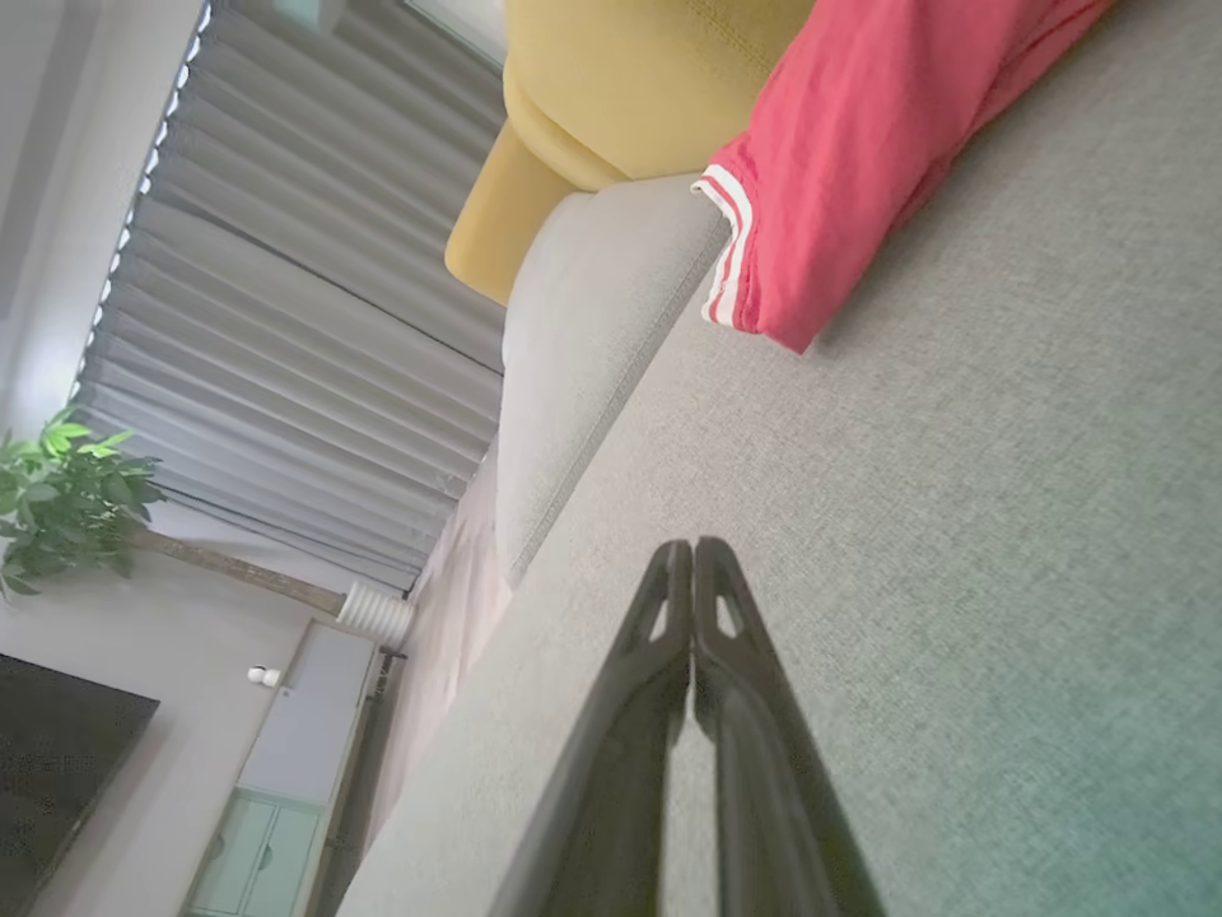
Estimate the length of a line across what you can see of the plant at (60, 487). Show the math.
Physical span ≈ 69.8 cm
Opposite edges: (47, 423), (77, 567)
Apparent span = sqrt((77 - 47)^2 + (567 - 423)^2) = 147 px
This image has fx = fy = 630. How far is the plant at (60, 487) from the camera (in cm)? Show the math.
Distance = focal length * physical span / apparent span = 630 * 69.8 / 147 = 299.1 cm
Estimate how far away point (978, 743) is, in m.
0.143
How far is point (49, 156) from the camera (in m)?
2.724
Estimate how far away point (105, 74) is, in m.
2.728
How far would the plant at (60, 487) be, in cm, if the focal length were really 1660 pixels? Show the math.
Distance = focal length * physical span / apparent span = 1660 * 69.8 / 147 = 788.2 cm
